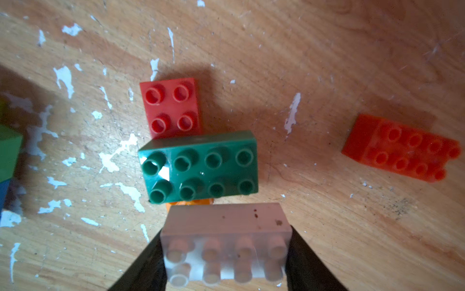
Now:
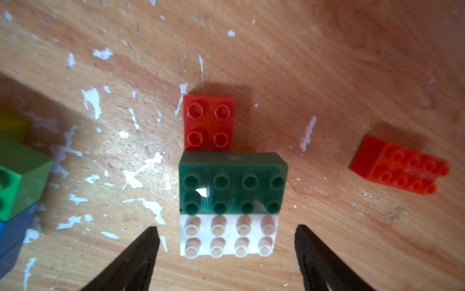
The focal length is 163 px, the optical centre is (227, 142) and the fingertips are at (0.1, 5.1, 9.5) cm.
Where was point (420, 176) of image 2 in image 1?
[424, 158]
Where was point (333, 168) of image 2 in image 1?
[324, 152]
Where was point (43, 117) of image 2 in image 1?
[19, 97]
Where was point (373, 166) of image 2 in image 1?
[366, 147]
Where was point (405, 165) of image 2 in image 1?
[405, 144]
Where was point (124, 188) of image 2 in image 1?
[101, 171]
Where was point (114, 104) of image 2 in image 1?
[86, 83]
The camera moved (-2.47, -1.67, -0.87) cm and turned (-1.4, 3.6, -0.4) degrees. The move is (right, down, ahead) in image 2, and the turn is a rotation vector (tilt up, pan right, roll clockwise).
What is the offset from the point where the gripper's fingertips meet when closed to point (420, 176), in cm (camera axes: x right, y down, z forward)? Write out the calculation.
In image 1: (424, 158)
Lens distortion: small, but non-square pixels can throw off triangulation
Depth ≈ 13.1 cm
Right of the camera = (x − centre x) × depth / focal length = (420 − 227) × 13.1 / 163 = 15.5 cm
Down from the camera = (y − centre y) × depth / focal length = (176 − 142) × 13.1 / 163 = 2.7 cm
From the fingertips = (right, down, depth) − fingertips = (15.5, 2.7, 13.1) − (0.1, 5.1, 9.5) = (15.4, -2.4, 3.6) cm
Is that point where the fingertips would close? no
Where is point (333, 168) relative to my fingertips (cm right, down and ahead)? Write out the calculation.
In image 1: (324, 152)
Lens distortion: small
Corrected for the turn = (324, 152) rotated by (1.4, -3.6, 0.4) degrees = (310, 148)
Shift in x = 310 − 333 = -23 px
Pixels from centre = 310 − 227 = 83 px
Depth = (focal length × move right − pixels from centre × move ahead) / shift = (163 × (-2.47) − 83 × (-0.87)) / (-23) = (-402.61 − (-72.21)) / (-23) = -330.4 / (-23) = 14.4 cm
Right of the camera = (x − centre x) × depth / focal length = (333 − 227) × 14.4 / 163 = 9.4 cm
Down from the camera = (y − centre y) × depth / focal length = (168 − 142) × 14.4 / 163 = 2.3 cm
From the fingertips = (right, down, depth) − fingertips = (9.4, 2.3, 14.4) − (0.1, 5.1, 9.5) = (9.3, -2.8, 4.9) cm
Is that point where the fingertips would close? no
